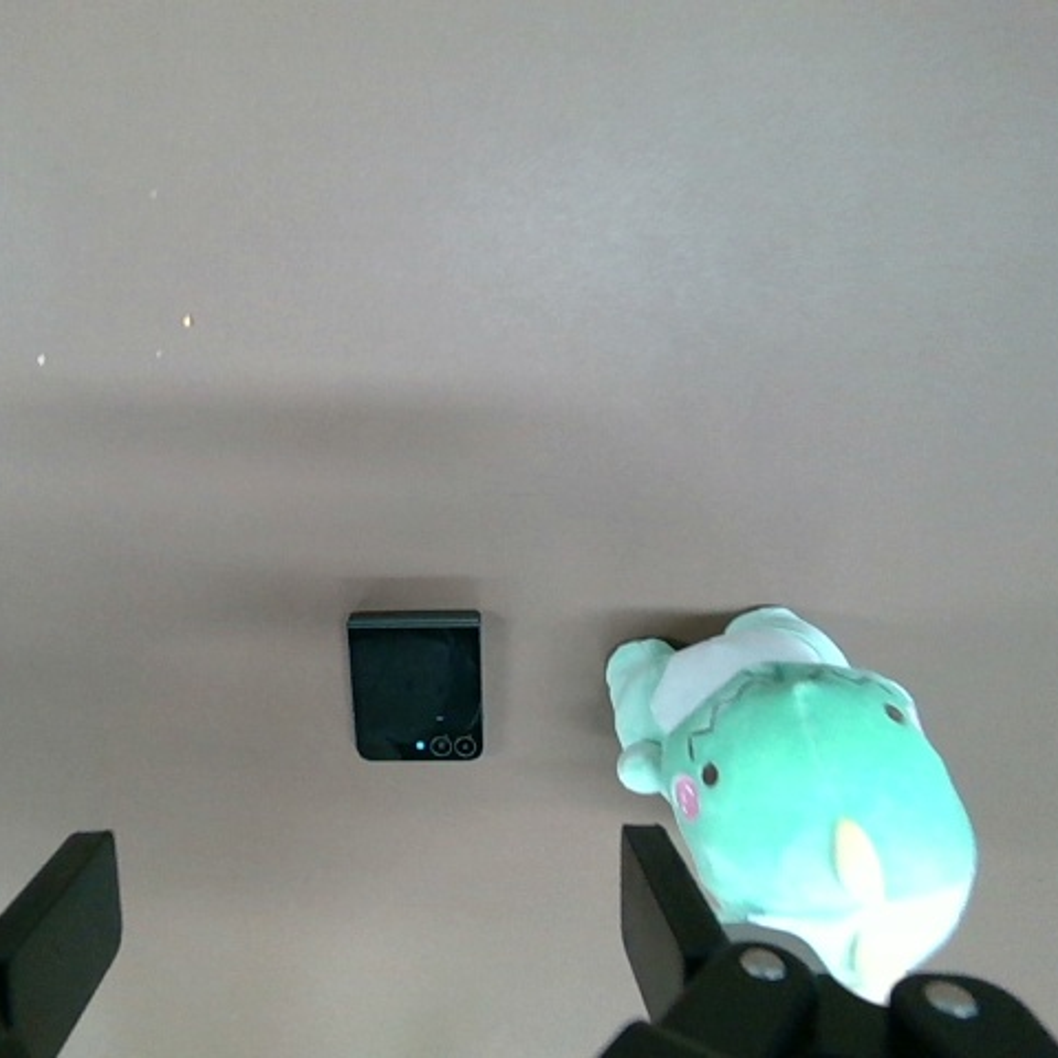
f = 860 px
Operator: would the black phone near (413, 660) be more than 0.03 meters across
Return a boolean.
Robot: True
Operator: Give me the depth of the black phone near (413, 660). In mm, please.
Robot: It's 451 millimeters away.
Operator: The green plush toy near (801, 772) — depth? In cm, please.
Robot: Around 28.4 centimeters.
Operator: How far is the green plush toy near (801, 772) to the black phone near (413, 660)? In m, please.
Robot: roughly 0.214 meters
